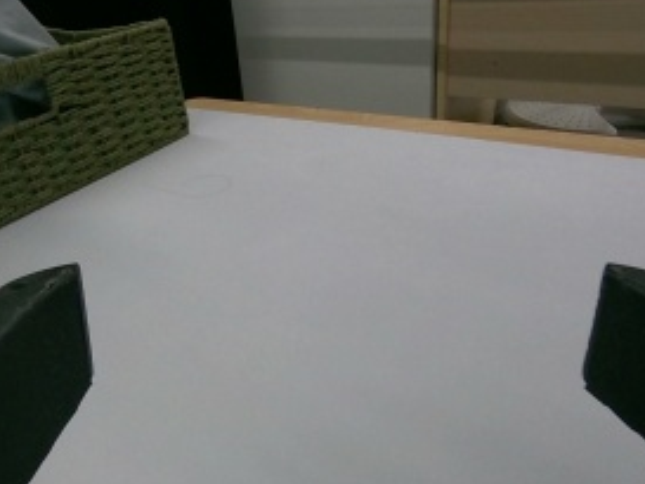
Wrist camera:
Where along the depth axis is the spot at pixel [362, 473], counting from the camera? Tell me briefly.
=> Close to 19.8 centimeters.
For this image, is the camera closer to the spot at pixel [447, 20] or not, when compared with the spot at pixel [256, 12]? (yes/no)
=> Yes.
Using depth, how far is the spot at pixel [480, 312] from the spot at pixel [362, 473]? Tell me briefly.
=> ~11.3 centimeters
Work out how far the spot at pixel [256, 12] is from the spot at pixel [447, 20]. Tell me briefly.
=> Around 64.9 centimeters, point to point.
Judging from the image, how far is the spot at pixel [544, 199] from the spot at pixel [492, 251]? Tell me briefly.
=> Close to 8.0 centimeters.
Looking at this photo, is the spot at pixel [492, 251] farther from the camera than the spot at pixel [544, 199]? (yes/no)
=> No.
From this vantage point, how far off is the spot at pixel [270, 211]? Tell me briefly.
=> Maybe 39.2 centimeters.
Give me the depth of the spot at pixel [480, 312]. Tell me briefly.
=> That's 27.3 centimeters.
